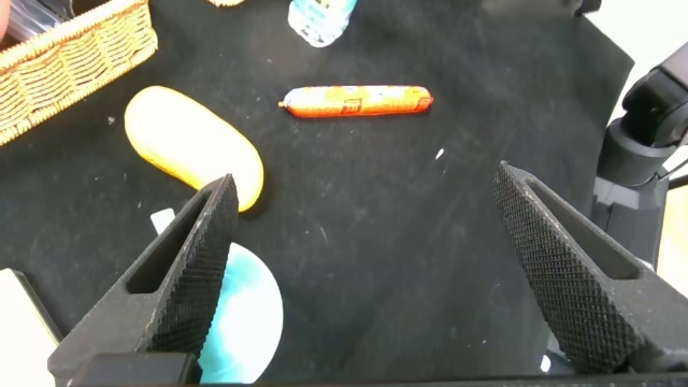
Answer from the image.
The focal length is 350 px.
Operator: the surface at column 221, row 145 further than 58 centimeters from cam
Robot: No
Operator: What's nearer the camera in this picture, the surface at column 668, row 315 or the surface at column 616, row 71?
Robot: Should be the surface at column 668, row 315.
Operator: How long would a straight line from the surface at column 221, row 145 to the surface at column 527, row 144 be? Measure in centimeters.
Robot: The distance is about 37.1 centimeters.
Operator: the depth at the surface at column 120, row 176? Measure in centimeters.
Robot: Somewhere near 26.6 centimeters.
